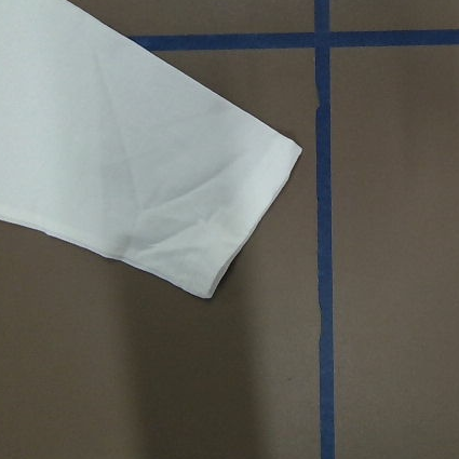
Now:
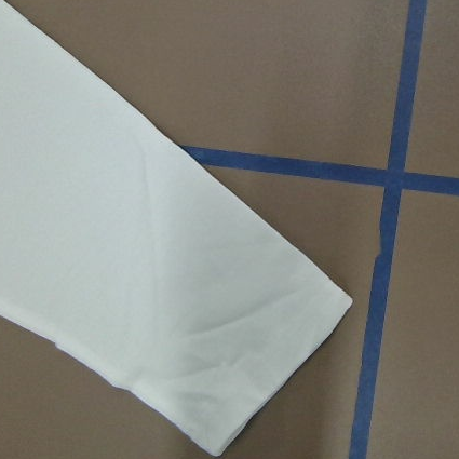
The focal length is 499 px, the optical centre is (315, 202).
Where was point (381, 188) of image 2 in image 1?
[312, 49]
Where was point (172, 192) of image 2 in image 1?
[127, 79]
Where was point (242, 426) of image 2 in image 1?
[225, 269]
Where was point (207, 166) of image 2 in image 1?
[156, 52]
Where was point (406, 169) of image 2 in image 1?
[331, 29]
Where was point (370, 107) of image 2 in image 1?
out of view
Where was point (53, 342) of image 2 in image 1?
[42, 231]
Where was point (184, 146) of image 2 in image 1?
[131, 37]
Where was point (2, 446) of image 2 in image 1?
[14, 329]
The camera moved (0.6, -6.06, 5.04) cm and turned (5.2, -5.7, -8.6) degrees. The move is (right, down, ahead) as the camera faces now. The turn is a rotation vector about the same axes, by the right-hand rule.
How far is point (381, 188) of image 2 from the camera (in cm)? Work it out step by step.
Same point in image 1: (312, 49)
Lens distortion: small
Corrected for the turn = (312, 49) rotated by (-5.2, 5.7, 8.6) degrees = (380, 101)
Disparity in y = 101 − 188 = -87 px
Pixels from centre = 101 − 202 = -101 px
Depth = (focal length × move down − pixels from centre × move ahead) / disparity = (499 × (-6.06) − (-101) × 5.04) / (-87) = (-3023.94 − (-509.04)) / (-87) = -2514.9 / (-87) = 28.9 cm
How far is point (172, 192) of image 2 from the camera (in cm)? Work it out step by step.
Same point in image 1: (127, 79)
Lens distortion: small
Corrected for the turn = (127, 79) rotated by (-5.2, 5.7, 8.6) degrees = (201, 107)
Disparity in y = 107 − 192 = -85 px
Pixels from centre = 107 − 202 = -95 px
Depth = (focal length × move down − pixels from centre × move ahead) / disparity = (499 × (-6.06) − (-95) × 5.04) / (-85) = (-3023.94 − (-478.8)) / (-85) = -2545.14 / (-85) = 29.9 cm
